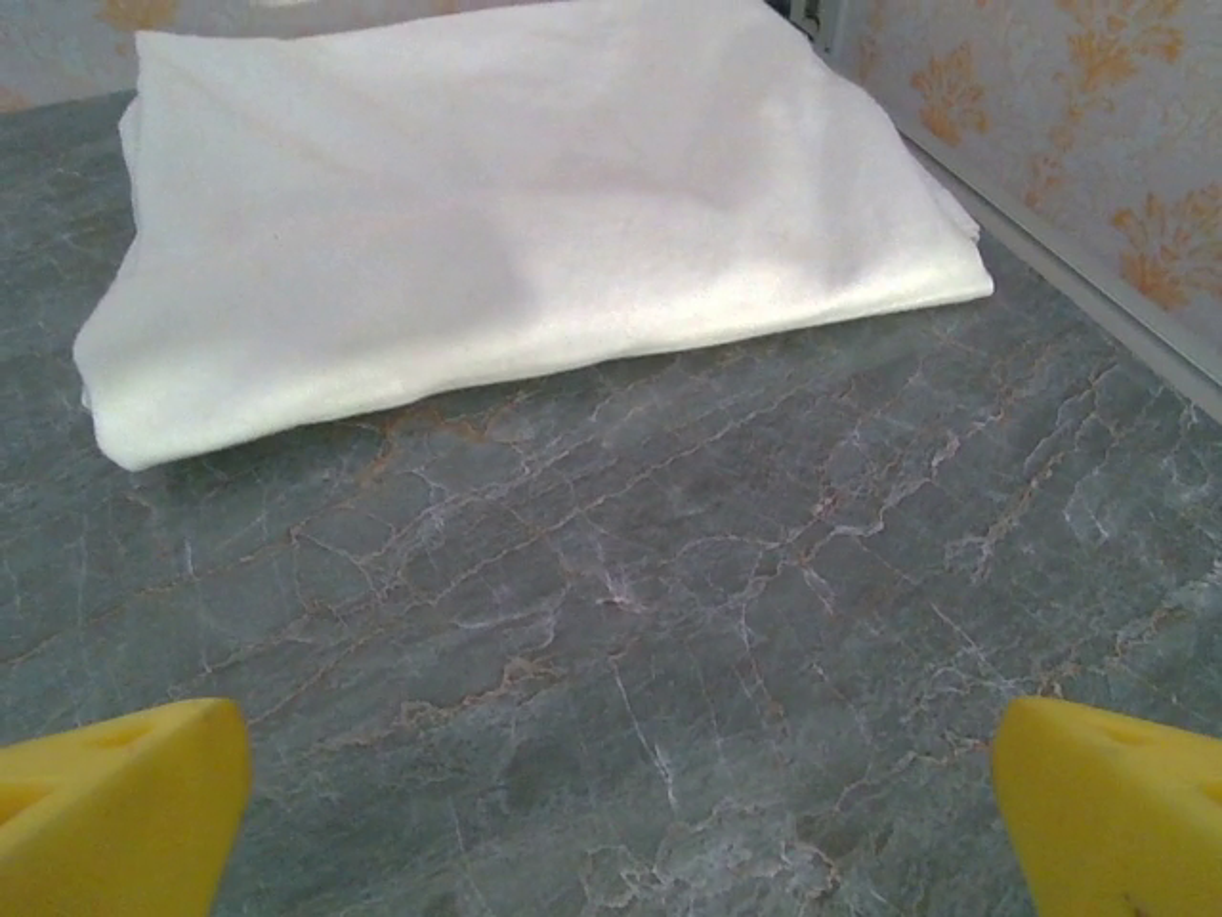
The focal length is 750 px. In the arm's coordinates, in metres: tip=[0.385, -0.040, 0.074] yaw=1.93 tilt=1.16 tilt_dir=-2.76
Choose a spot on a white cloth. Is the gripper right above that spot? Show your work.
White cloth: at (291, 287)
Where the gripper would land: (640, 847)
Offset right in the image ~ -0.089 m
Offset up in the image ~ 0.129 m
Image right, in the arm's axes = (cos(yaw), sin(yaw)) = (cos(1.93), sin(1.93)) = (-0.352, 0.936)
Image up, in the arm's axes = (-sin(yaw), cos(yaw)) = (-0.936, -0.352)
Move = offset right * image right + offset up * image up = -0.089 * (-0.352, 0.936) + 0.129 * (-0.936, -0.352) = (-0.089, -0.129) m
Goal = tip + move = (0.385, -0.040) + (-0.089, -0.129) = (0.296, -0.169) m
Distance to move = sqrt((-0.089)**2 + (-0.129)**2) = 0.157 m
Lined up (within 0.02 m)? 0.157 >= 0.02, so no
